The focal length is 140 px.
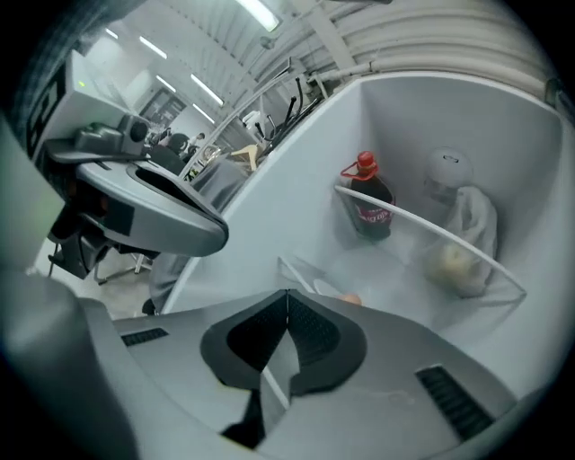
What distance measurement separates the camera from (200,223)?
0.07m

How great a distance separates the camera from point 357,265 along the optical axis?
43.8cm

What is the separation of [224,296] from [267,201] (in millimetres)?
225

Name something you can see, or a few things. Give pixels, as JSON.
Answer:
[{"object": "capped bottle", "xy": [368, 205]}, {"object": "bag", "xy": [483, 225]}]

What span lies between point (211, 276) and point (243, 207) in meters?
0.14

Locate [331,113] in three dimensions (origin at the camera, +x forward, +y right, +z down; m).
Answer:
(0.206, 0.082, -0.213)

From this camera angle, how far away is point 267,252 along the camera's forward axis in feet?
0.90

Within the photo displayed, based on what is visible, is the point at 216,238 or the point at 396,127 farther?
the point at 396,127

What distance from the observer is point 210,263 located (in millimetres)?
214

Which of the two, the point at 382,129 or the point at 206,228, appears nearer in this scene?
the point at 206,228

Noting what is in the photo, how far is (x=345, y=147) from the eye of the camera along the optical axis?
260 millimetres

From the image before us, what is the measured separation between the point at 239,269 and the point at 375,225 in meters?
0.35

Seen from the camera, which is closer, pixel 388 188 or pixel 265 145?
pixel 388 188

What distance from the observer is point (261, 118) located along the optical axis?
89.4 centimetres

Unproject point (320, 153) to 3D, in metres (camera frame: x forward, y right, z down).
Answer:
(0.234, 0.060, -0.138)

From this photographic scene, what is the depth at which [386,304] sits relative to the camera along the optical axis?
32.7 centimetres

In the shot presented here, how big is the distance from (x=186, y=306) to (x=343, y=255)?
1.633 feet

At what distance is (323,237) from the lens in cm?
36.3
